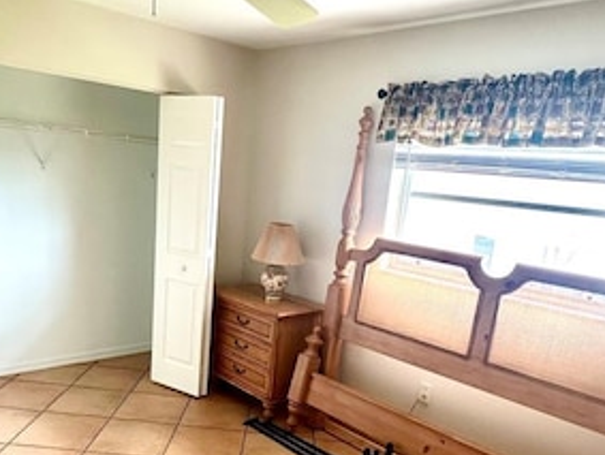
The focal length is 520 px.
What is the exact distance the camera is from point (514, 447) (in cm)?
251

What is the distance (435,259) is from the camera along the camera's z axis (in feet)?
8.70

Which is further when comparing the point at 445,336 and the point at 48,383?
the point at 48,383

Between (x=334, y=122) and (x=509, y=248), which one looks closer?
(x=509, y=248)

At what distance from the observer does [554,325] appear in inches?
88.4

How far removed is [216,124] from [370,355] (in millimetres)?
1677

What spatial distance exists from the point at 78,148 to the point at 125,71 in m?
0.86

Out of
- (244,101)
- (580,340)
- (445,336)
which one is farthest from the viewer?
(244,101)

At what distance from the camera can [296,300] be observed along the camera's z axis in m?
3.53

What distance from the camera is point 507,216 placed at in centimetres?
274

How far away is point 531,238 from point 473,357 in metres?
0.66

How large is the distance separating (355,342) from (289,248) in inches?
30.1

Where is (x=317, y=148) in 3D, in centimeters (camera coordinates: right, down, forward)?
(8, -48, 354)

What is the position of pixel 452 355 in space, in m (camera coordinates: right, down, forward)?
(0.72, 0.64, 2.52)

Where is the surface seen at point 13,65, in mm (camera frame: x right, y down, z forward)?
(-1526, -825, 2818)

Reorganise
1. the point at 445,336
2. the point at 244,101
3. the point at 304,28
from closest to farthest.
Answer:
1. the point at 445,336
2. the point at 304,28
3. the point at 244,101

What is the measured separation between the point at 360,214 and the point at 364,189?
0.17 meters

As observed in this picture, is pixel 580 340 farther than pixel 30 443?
No

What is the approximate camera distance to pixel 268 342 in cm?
317

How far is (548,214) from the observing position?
260 cm

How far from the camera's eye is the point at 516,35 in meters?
2.71

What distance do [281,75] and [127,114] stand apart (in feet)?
3.91

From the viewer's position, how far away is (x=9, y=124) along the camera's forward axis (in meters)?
3.45
